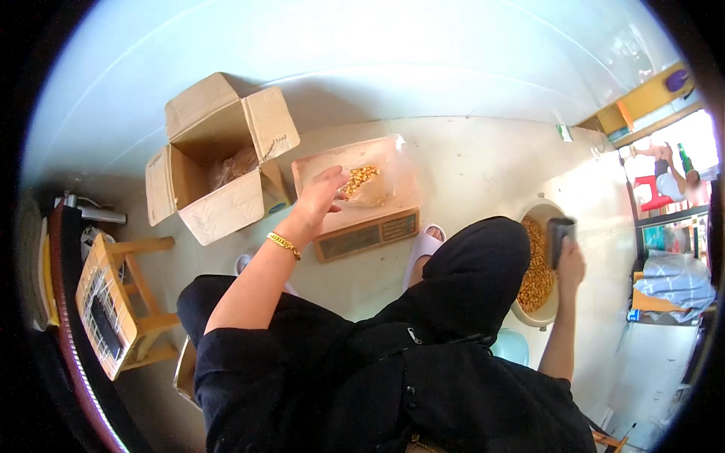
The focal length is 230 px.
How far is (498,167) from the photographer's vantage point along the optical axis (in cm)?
83.9

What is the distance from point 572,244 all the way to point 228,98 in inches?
31.87

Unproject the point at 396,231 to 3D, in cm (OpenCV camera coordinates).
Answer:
(8.2, -0.4, 71.3)

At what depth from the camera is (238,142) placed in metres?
0.497

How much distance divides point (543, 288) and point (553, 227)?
26.6 centimetres

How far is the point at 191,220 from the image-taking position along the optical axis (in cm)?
38.5

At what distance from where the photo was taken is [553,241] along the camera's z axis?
0.413 metres

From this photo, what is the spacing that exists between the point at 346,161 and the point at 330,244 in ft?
0.810

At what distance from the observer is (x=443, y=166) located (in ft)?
2.666

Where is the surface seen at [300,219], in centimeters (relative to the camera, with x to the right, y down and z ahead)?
(-9.0, -1.8, 29.5)

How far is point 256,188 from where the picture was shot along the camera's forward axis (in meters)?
0.410

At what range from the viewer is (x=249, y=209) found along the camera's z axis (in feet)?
1.368

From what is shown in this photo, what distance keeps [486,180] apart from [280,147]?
758mm

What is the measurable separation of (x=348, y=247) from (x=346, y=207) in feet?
0.440

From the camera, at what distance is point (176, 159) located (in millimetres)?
419

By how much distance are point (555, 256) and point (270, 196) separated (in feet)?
2.361

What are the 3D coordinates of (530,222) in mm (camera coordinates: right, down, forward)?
(499, -31, 601)

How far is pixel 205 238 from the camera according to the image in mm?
400
